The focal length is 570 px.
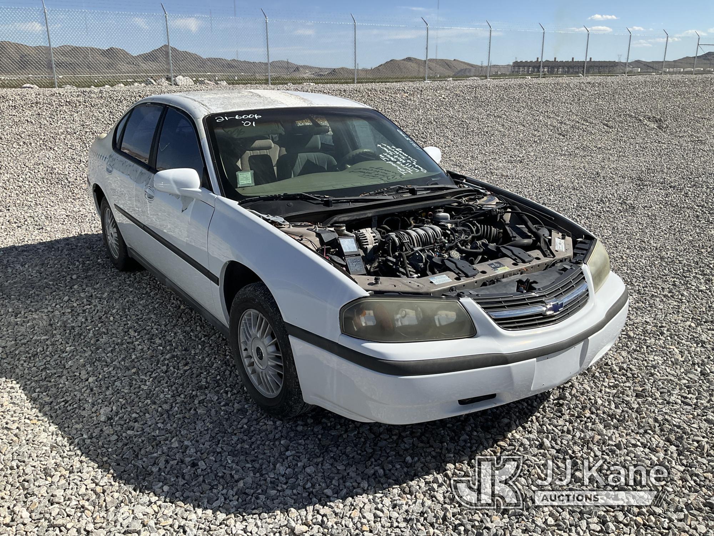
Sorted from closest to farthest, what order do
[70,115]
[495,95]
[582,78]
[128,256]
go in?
1. [128,256]
2. [70,115]
3. [495,95]
4. [582,78]

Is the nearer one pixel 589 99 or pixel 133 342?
pixel 133 342

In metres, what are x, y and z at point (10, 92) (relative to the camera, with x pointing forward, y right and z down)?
(13.55, -8.20, -4.17)

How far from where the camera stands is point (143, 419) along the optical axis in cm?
329

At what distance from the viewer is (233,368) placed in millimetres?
3828

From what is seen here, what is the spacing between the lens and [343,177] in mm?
3938

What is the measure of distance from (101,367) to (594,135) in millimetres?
13971

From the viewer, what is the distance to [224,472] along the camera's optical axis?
2.88 meters

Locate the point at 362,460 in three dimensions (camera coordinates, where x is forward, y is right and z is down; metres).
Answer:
(2.97, 0.03, 1.00)

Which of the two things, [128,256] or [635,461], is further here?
[128,256]

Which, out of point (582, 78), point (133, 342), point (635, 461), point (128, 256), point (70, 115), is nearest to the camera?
point (635, 461)

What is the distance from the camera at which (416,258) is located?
3160mm

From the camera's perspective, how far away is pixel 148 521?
256cm

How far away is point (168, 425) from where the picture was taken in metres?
3.24

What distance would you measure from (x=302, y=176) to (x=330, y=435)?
1.71 m

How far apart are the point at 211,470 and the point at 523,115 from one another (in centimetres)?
1506

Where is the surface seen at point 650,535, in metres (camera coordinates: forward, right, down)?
(2.53, 1.30, 1.18)

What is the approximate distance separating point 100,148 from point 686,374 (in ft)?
17.6

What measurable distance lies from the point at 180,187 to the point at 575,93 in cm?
1804

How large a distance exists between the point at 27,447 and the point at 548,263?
9.94 ft

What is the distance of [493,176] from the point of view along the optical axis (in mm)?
10539

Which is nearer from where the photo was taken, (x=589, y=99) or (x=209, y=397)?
(x=209, y=397)

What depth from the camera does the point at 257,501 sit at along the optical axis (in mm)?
2699
